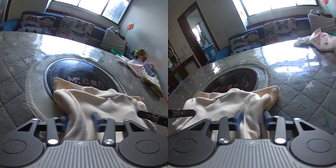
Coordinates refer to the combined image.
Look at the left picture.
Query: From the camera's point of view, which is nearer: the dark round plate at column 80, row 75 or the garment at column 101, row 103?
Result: The garment
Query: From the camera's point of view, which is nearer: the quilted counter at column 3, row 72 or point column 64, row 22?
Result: The quilted counter at column 3, row 72
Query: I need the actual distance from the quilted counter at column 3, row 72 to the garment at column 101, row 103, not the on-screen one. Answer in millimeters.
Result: 247 mm
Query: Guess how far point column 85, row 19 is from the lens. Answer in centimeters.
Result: 188.4 cm
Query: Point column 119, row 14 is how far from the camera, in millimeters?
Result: 2269 mm
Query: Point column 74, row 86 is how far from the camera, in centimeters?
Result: 21.3 cm
